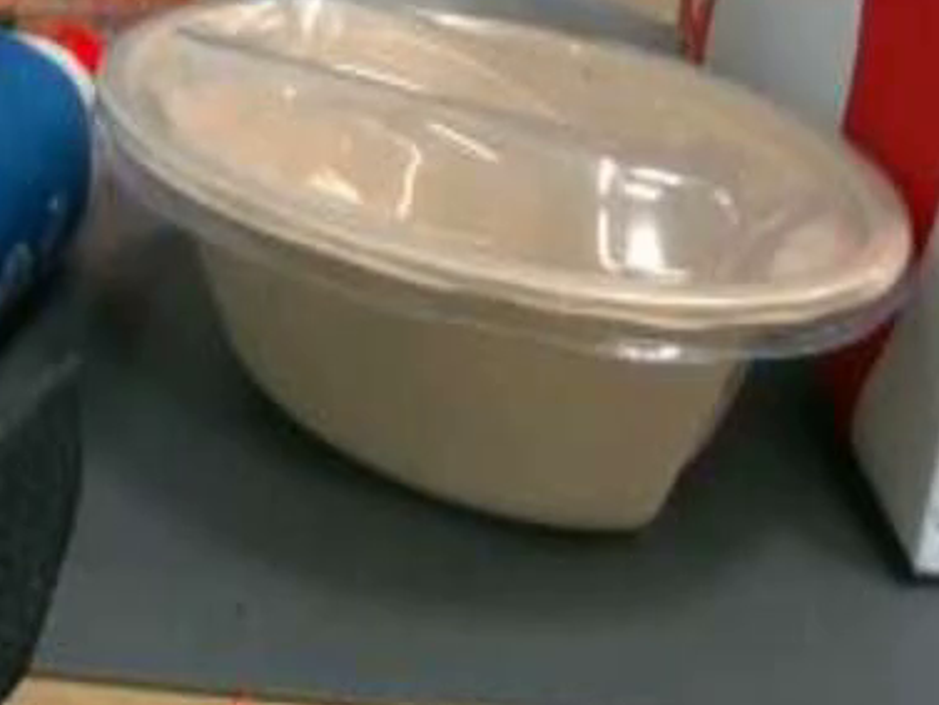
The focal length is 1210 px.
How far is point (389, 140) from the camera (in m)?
0.277
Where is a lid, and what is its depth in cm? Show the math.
Pixel: (529, 178)
Edges: (102, 84), (907, 263)
Apparent size = √((907 - 102)² + (263 - 84)²) = 825 px
Actual size ≈ 19.5 cm
Depth = focal length × actual size / apparent size = 1210 × 19.5 / 825 = 28.6 cm
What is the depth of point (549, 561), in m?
0.287
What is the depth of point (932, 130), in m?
0.280
